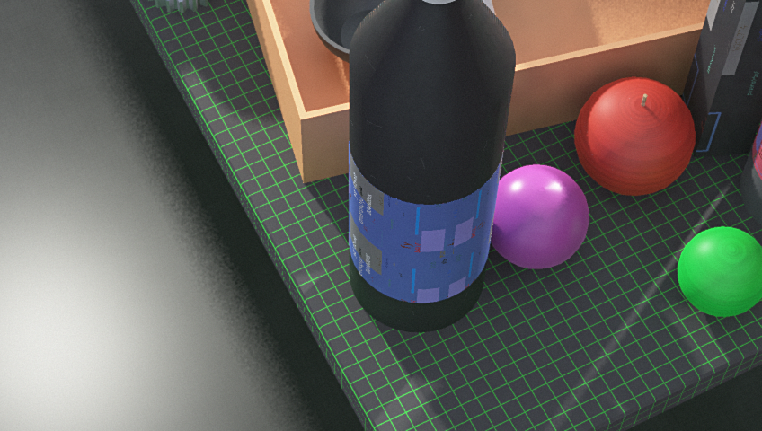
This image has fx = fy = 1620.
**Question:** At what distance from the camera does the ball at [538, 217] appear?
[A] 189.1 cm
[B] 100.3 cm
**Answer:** B

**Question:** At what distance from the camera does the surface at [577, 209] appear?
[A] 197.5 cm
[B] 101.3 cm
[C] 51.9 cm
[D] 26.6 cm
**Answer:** B

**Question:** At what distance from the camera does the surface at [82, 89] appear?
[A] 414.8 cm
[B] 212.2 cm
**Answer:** B

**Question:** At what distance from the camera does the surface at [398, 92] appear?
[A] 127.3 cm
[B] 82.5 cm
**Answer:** B

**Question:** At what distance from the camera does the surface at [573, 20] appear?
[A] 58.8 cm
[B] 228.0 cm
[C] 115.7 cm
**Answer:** C

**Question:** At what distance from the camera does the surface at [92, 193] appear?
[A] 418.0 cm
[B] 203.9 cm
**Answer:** B

